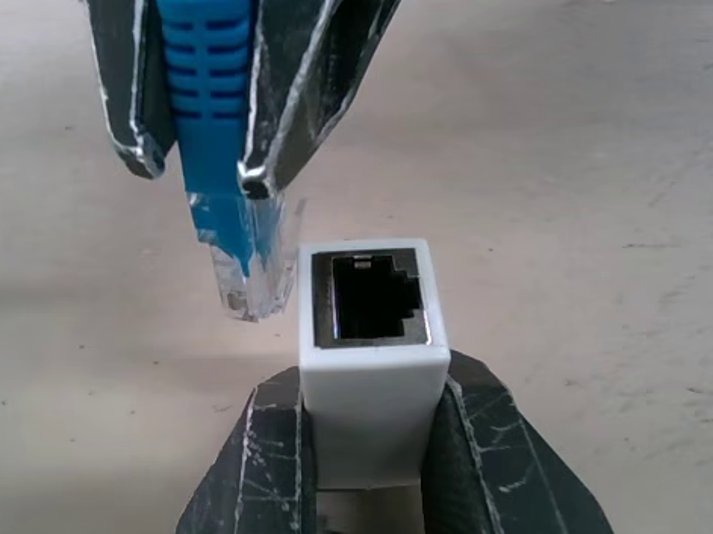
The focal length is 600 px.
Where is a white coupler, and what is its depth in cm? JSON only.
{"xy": [374, 345], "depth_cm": 7.4}
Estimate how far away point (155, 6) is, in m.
0.057
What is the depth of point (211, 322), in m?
0.108
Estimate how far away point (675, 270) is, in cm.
11.3
